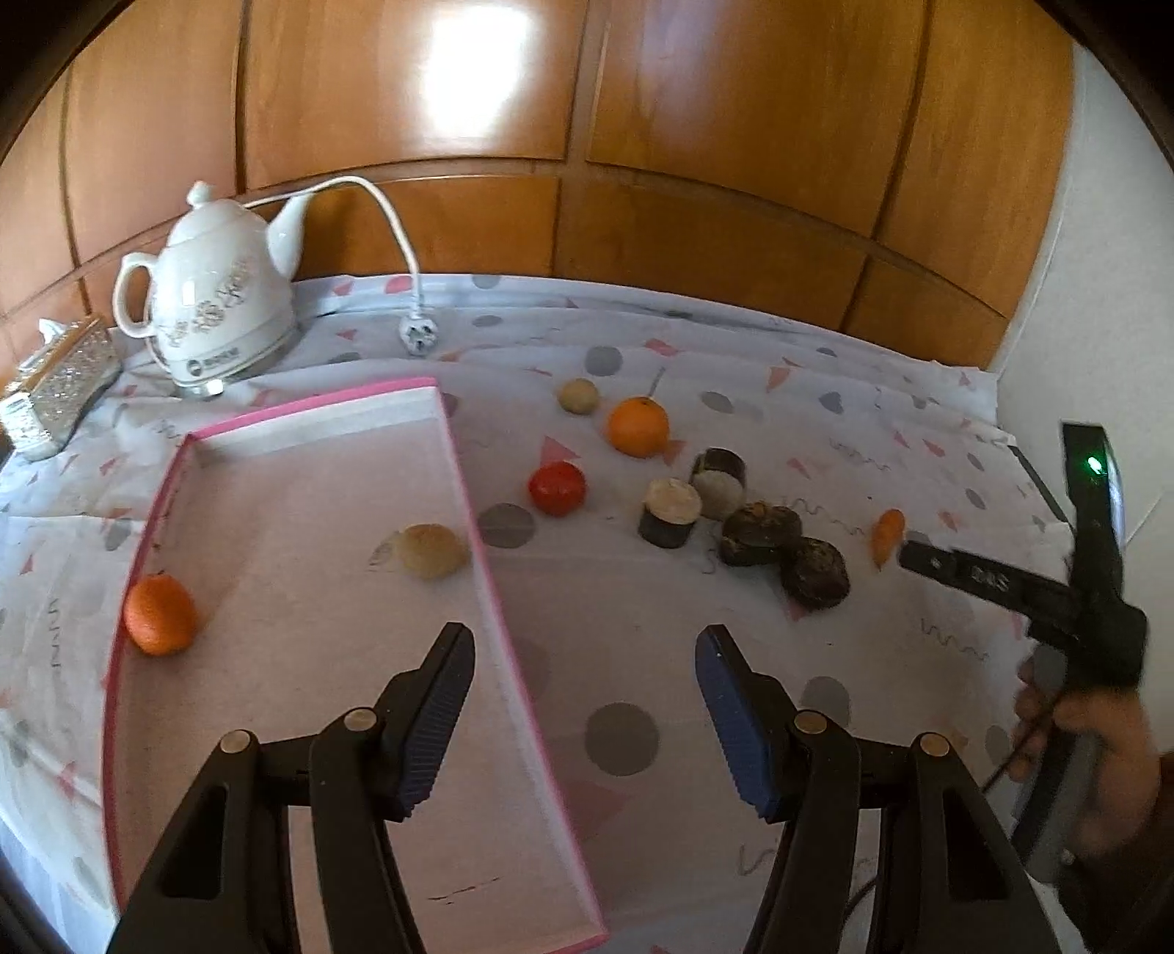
Suppose the frame were flipped horizontally; would the orange near (637, 425) then be leftward of the white electric kettle near (218, 319)?
Answer:
yes
If a spotlight sweeping sideways lit the white electric kettle near (218, 319) first and then the orange near (637, 425), which way was it moving, left or right?
Answer:
right
